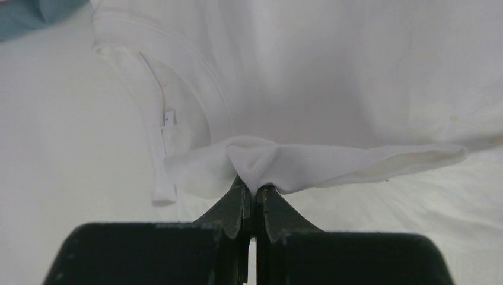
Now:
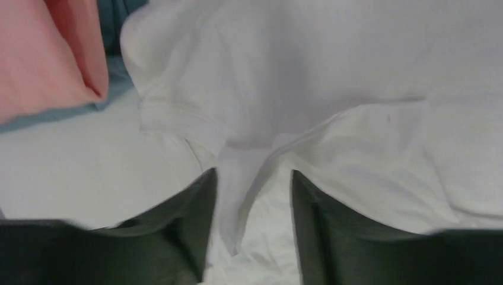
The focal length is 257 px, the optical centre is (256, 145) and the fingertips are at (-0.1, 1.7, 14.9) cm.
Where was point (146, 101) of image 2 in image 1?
[100, 11]
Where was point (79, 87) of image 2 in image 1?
out of view
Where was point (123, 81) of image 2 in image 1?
out of view
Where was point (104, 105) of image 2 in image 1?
[53, 16]
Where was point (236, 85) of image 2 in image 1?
out of view
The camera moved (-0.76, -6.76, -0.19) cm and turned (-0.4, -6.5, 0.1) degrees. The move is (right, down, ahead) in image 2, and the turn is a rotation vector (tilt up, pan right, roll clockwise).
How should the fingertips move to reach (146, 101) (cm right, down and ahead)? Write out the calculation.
In image 1: (100, 11)
Lens distortion: small
Without the rotation = (100, 11) rotated by (0.4, 6.5, -0.1) degrees = (137, 17)
Parallax in y = 17 - 101 = -84 px
Pixels from centre = 17 - 145 = -128 px
Depth = (focal length · move down - pixels from centre · move ahead) / parallax = (257 · (-6.76) - (-128) · (-0.19)) / (-84) = (-1737.32 - 24.32) / (-84) = -1761.64 / (-84) = 21.0 cm
Right of the camera = (x - centre x) · depth / focal length = (146 - 256) · 21.0 / 257 = -9.0 cm
Down from the camera = (y - centre y) · depth / focal length = (101 - 145) · 21.0 / 257 = -3.6 cm
From the fingertips = (right, down, depth) - fingertips = (-9.0, -3.6, 21.0) - (-0.1, 1.7, 14.9) = (-8.9, -5.3, 6.1) cm
Would the fingertips close on that exact spot? no
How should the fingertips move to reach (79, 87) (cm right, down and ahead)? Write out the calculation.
In image 1: out of view, so can't triangulate
Depth by eye ≈ 14.2 cm
Right of the camera = (x - centre x) · depth / focal length = (79 - 256) · 14.2 / 257 = -9.8 cm
Down from the camera = (y - centre y) · depth / focal length = (87 - 145) · 14.2 / 257 = -3.2 cm
From the fingertips = (right, down, depth) - fingertips = (-9.8, -3.2, 14.2) - (-0.1, 1.7, 14.9) = (-9.7, -4.9, -0.7) cm
Would the fingertips close on that exact spot? no
